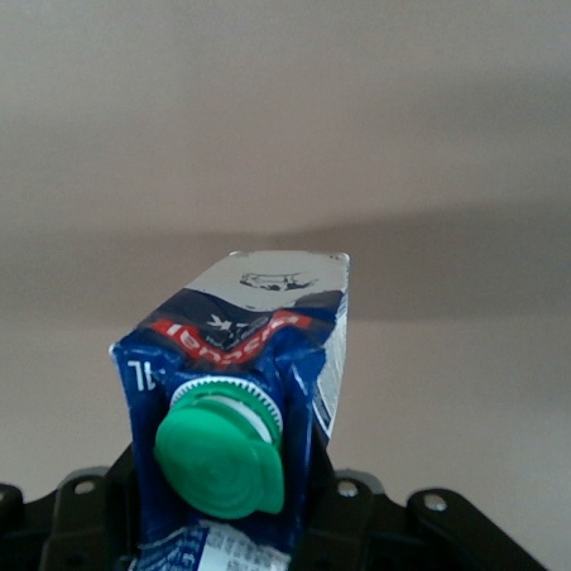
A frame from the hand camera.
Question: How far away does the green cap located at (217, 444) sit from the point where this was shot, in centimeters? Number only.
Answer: 11.6

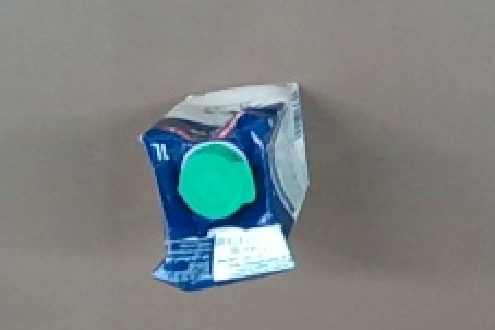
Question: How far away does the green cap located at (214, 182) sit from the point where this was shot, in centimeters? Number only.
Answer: 40.0

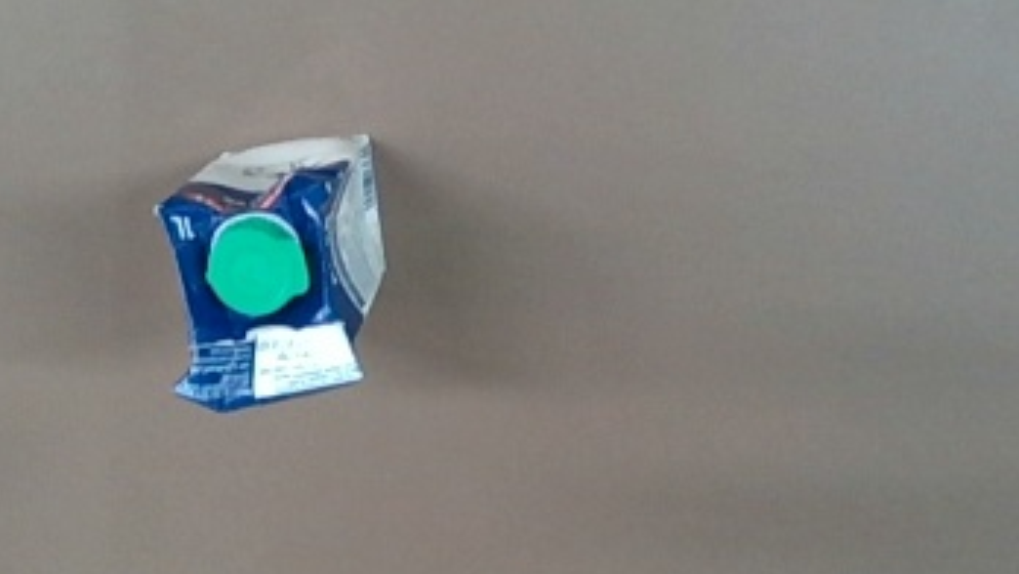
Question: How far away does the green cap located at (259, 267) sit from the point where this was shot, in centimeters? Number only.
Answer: 40.5

